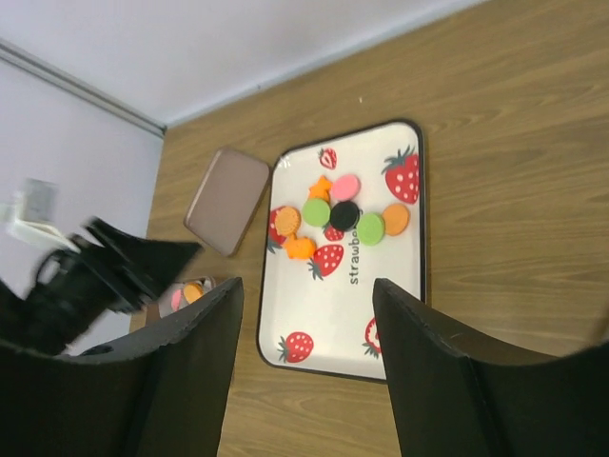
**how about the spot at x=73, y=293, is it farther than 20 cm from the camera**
yes

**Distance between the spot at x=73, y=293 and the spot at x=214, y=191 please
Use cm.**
44.3 cm

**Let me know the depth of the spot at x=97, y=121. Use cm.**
85.8 cm

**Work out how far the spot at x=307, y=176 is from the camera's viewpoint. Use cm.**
60.5 cm

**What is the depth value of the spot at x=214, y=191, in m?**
0.753 m

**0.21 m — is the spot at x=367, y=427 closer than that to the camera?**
no

